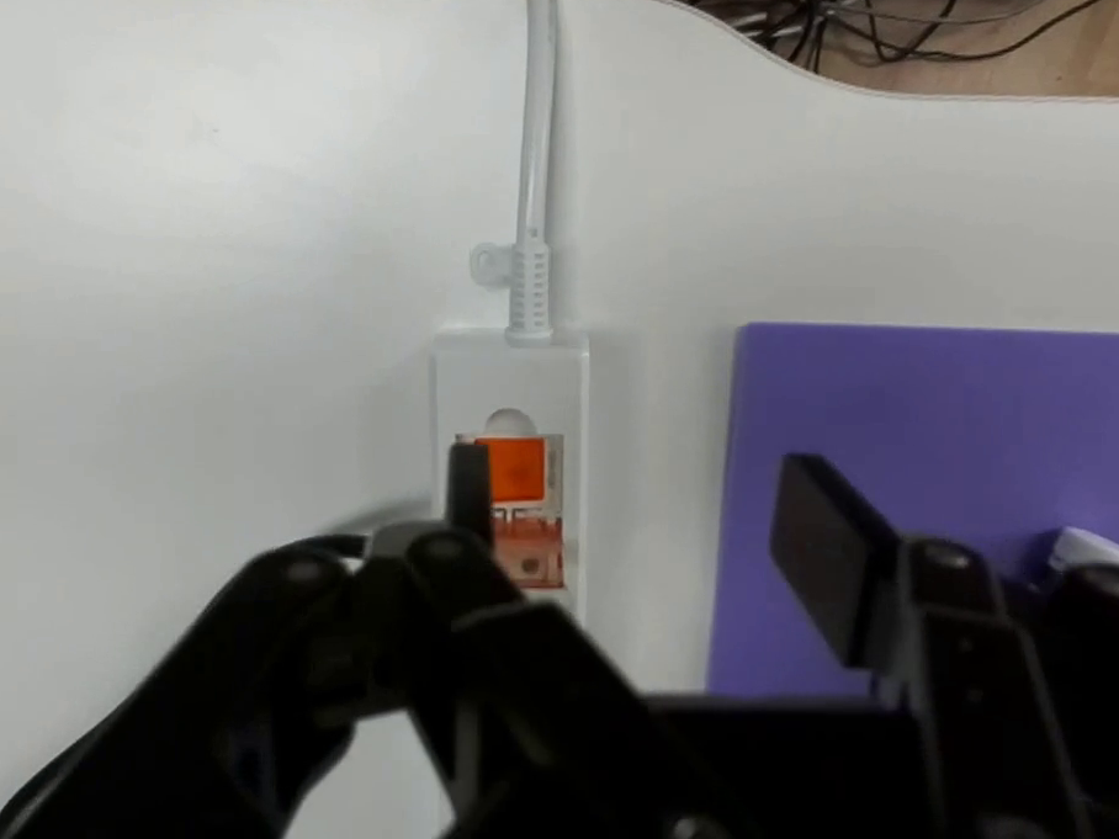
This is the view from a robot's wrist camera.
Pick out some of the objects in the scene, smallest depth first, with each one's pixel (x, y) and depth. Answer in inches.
1. small white plastic part: [482, 385]; 10.5 in
2. white power strip: [529, 403]; 10.5 in
3. small white plastic part: [491, 265]; 11.4 in

